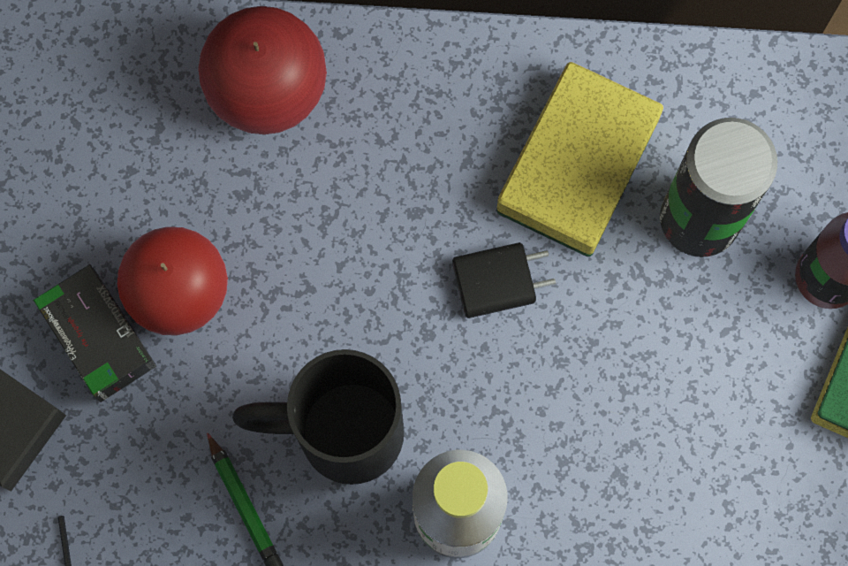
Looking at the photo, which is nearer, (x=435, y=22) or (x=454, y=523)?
(x=454, y=523)

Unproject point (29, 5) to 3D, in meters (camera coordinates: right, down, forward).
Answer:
(-0.267, -0.188, 1.191)

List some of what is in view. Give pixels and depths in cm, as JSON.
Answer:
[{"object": "sponge", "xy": [579, 159], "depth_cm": 113.3}, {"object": "pencil", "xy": [244, 504], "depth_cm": 110.3}]

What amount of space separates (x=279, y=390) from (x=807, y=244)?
357mm

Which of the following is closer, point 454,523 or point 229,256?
point 454,523

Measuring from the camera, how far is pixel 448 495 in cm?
97.4

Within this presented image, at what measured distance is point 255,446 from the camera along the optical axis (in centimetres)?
112.1

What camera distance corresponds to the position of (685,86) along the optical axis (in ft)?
3.86

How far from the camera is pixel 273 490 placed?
111.5cm

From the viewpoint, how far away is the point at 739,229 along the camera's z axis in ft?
3.61

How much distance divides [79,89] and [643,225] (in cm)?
38.7

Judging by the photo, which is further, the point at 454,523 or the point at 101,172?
the point at 101,172

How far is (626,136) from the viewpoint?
1136mm

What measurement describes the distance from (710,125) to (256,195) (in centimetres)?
30.9

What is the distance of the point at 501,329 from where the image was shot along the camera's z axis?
1.14m

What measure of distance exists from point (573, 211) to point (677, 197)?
3.09 inches

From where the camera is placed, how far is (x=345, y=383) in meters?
1.12

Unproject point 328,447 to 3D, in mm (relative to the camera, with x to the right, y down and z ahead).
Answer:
(-61, 105, 1117)
